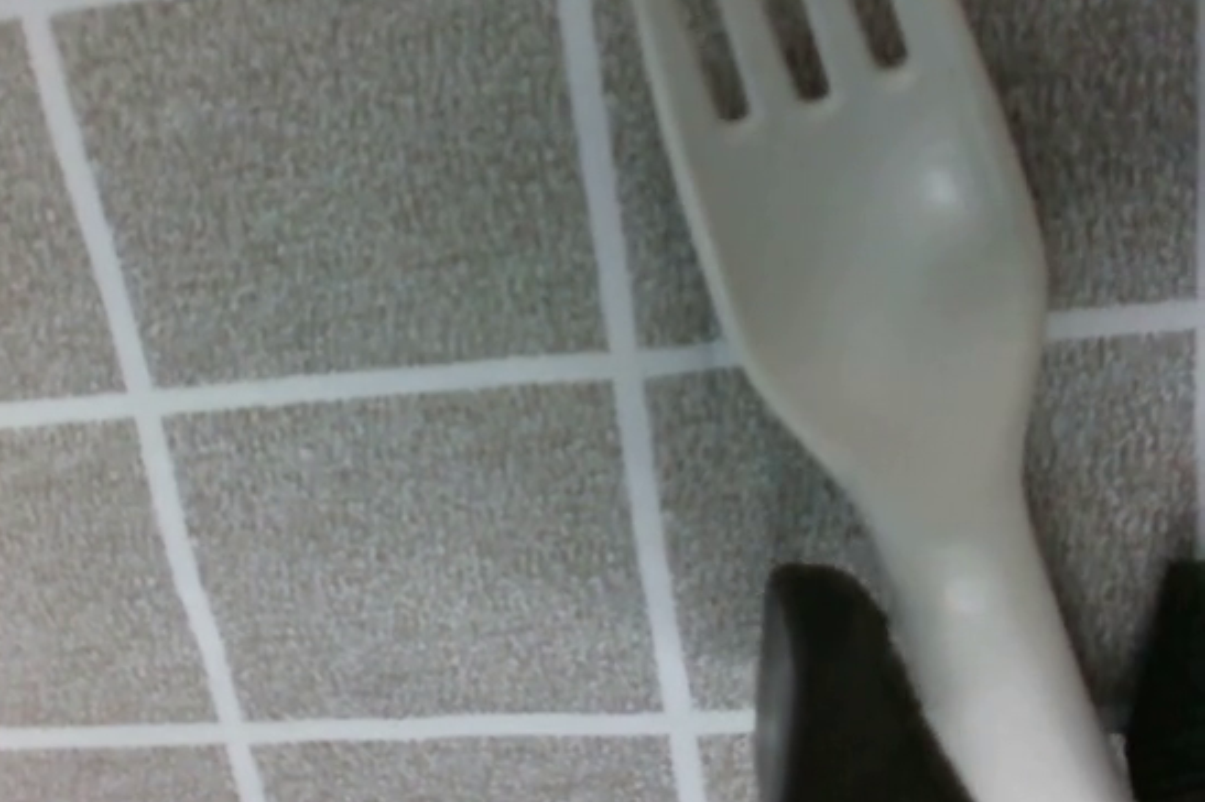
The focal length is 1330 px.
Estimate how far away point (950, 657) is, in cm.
11.6
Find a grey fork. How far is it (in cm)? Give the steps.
Location: (875, 223)
Opposite edges: (750, 376), (1044, 282)
Size in the image = √((1044 - 750)² + (376 - 282)²) = 309 px
True size ≈ 2.4 cm
Depth = focal length · true size / size in the image = 1330 · 2.4 / 309 = 10.3 cm
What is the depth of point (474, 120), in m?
0.121
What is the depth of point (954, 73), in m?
0.105
